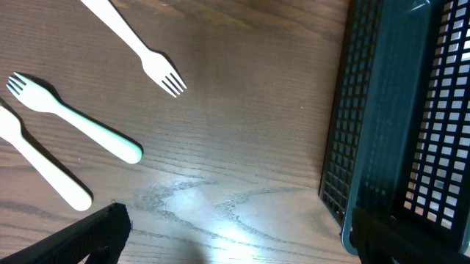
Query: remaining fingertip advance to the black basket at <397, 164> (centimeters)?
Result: 18.2
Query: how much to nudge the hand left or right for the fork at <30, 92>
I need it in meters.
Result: 0.217 to the left
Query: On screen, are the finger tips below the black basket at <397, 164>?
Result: yes
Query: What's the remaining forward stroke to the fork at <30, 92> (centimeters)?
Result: 17.0
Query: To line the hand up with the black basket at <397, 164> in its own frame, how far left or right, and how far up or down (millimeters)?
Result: 205 to the right / 97 down
